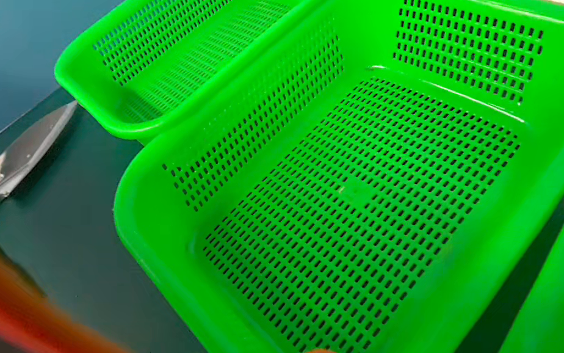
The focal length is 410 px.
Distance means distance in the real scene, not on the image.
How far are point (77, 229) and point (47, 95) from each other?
350 millimetres

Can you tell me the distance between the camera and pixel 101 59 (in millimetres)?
536

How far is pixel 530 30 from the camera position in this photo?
39.6cm

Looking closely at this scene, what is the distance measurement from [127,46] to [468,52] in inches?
16.67

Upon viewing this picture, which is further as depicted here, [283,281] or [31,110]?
[31,110]

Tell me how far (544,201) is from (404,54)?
9.98 inches

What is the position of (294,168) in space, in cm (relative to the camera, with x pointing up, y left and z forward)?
(1.0, -1.0, 45.0)

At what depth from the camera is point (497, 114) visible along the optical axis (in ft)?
1.466

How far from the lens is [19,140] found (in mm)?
539

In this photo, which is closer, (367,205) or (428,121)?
(367,205)

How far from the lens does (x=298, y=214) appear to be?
41.3 cm

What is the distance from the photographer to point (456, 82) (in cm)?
46.5

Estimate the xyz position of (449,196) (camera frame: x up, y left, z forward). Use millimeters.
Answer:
(-15, -146, 407)

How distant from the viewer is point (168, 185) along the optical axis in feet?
1.248

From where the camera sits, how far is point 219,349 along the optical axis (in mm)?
251

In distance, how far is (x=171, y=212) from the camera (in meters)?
0.389

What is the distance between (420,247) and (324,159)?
126 mm

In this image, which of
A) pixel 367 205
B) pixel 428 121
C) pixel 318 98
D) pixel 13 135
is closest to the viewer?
pixel 367 205

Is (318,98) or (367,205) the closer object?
(367,205)

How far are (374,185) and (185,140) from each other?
0.188 metres

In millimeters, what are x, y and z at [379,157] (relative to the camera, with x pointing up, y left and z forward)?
(20, -94, 441)

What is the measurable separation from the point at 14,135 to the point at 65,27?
0.657 feet

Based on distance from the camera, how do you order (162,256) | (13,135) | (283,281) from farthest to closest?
(13,135)
(283,281)
(162,256)
